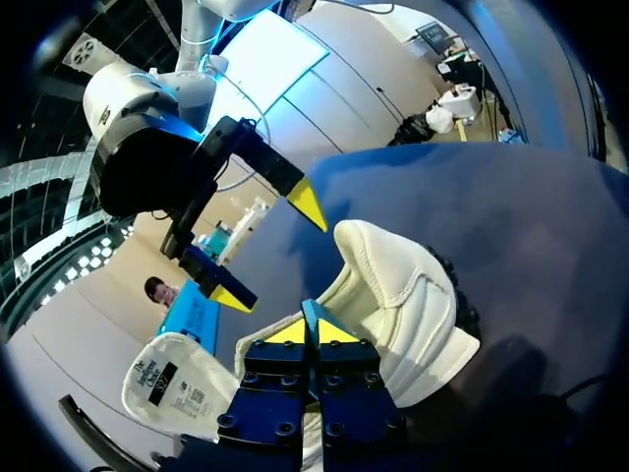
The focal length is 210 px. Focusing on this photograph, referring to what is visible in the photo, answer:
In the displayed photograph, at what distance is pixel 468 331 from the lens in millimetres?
101

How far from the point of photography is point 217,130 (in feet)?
0.401

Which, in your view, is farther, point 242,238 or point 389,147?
point 242,238

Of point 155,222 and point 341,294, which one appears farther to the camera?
point 155,222

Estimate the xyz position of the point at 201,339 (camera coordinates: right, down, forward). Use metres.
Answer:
(-0.280, 0.250, 0.429)

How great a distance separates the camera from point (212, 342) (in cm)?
44.9

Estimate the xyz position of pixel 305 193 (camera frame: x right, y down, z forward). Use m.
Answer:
(-0.005, -0.031, 0.133)

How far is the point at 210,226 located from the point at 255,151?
7.731ft

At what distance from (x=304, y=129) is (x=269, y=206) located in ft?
2.898

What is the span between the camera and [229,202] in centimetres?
211.1

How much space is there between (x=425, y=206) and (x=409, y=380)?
0.687ft

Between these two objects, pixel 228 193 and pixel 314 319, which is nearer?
pixel 314 319

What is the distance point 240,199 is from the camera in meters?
2.047

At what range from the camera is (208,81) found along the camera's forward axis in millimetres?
211

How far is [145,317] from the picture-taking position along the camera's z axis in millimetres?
1528

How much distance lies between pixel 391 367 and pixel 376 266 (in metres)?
0.048

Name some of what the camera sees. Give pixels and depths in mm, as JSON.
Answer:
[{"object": "shoe", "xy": [403, 296], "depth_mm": 77}]

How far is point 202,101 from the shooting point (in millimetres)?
217
